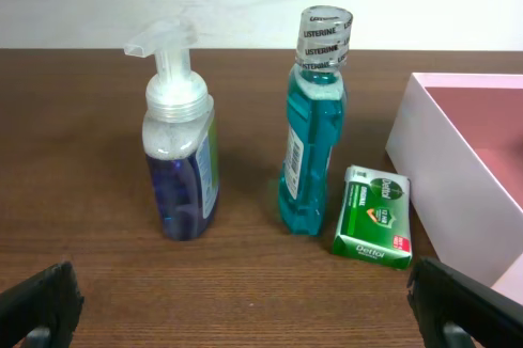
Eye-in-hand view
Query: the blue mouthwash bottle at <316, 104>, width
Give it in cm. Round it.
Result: 4 centimeters
